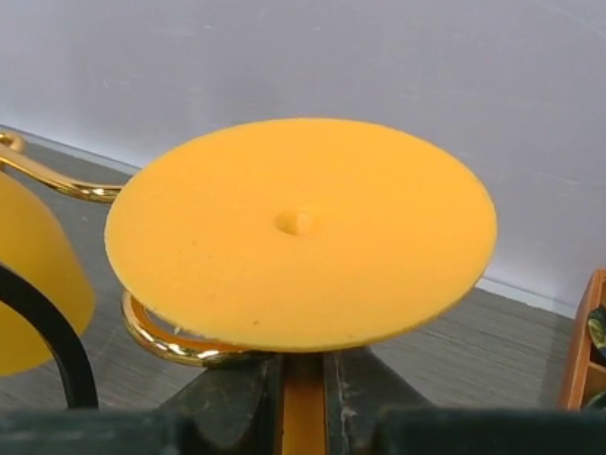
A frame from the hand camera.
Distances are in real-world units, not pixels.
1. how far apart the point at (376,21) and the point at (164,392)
About 28.8 centimetres.
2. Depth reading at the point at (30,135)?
About 66.4 centimetres.
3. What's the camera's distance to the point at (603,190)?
About 37.8 centimetres.
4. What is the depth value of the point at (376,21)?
About 38.6 centimetres.
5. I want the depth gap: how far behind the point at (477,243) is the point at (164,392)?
About 28.7 centimetres.
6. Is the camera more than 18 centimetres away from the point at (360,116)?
Yes.
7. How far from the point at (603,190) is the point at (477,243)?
About 32.4 centimetres.
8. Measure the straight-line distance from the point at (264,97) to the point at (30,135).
About 33.9 centimetres.
